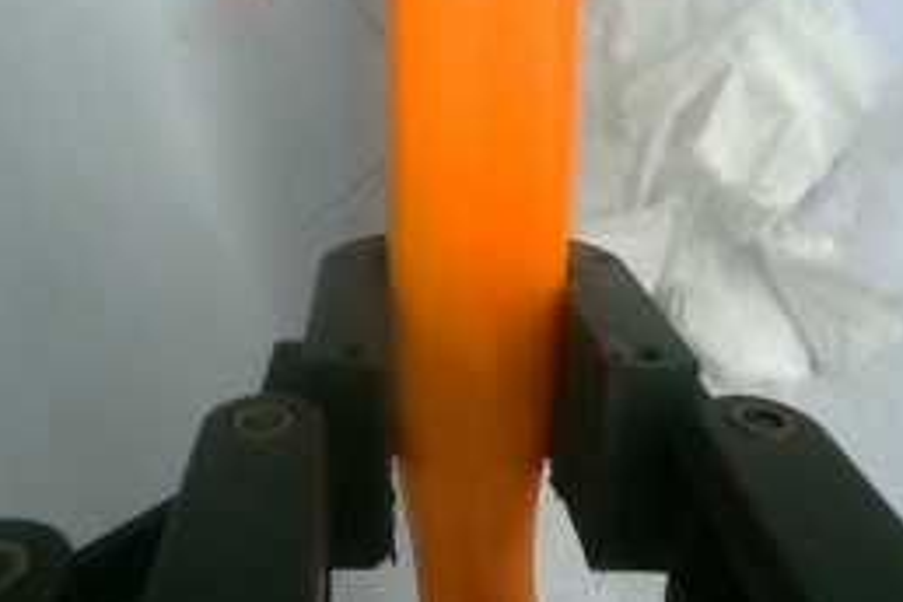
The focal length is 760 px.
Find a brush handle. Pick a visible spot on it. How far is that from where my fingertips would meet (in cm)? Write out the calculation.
Where the fingertips would meet: pixel (458, 302), depth ≈ 11.2 cm
Brush handle: pixel (481, 103), depth ≈ 8.4 cm
Forward = object depth - fingertip depth = 8.4 - 11.2 = -2.8 cm
Right of the fingertips ≈ 0.0 cm
Down from the fingertips ≈ -2.4 cm
Straight-line distance = √(forward² + right² + down²) = √((-2.8)² + 0.0² + (-2.4)²) = 3.7 cm
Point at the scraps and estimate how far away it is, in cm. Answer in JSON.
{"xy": [726, 169], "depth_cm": 18.1}
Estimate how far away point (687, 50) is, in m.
0.183
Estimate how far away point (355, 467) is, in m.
0.078
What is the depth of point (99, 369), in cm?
17.0
